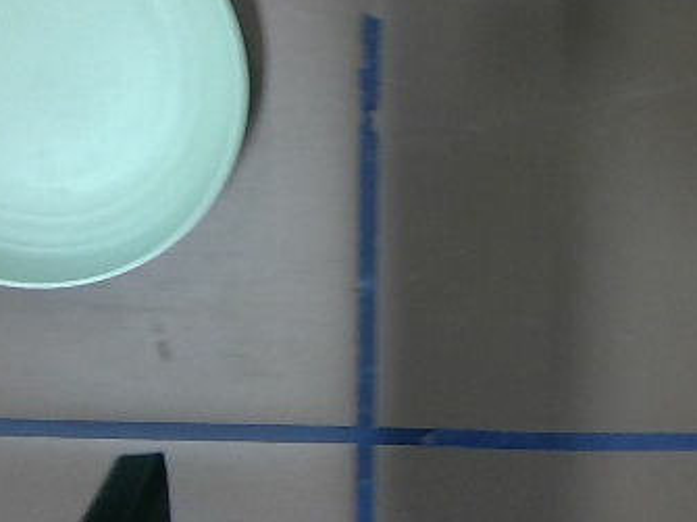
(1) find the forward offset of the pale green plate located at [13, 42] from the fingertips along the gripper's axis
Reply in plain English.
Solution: The forward offset of the pale green plate located at [13, 42] from the gripper's fingertips along the gripper's axis is 11.8 in.
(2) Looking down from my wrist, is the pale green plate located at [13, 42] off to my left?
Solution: yes
